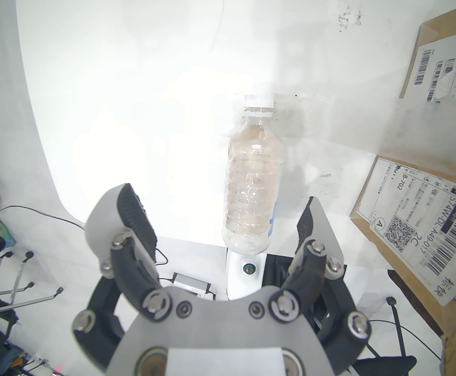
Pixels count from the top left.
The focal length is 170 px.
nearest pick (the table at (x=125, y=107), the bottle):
The bottle.
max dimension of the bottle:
7in.
